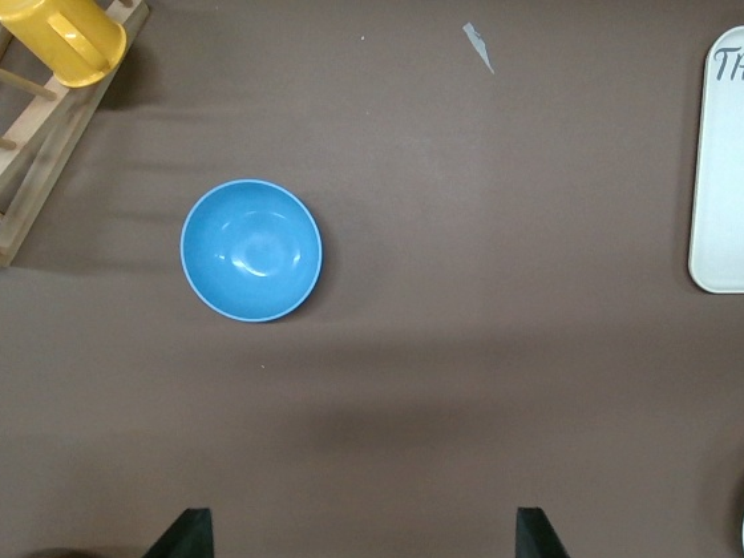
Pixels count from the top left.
How long is a straight line from the fingertips to the blue bowl at pixel x=251, y=251? Distance is 417 mm.
